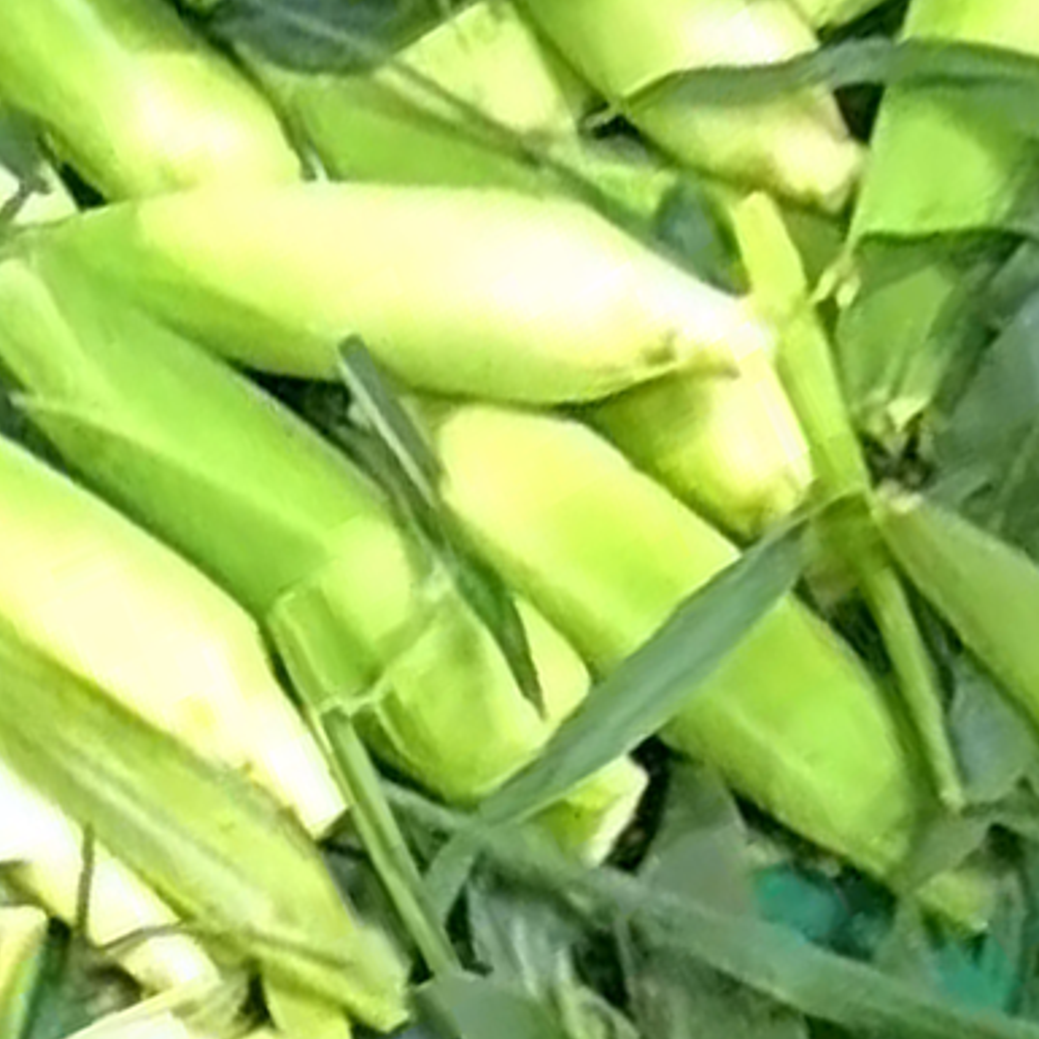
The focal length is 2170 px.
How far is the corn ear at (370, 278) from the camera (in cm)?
60.0
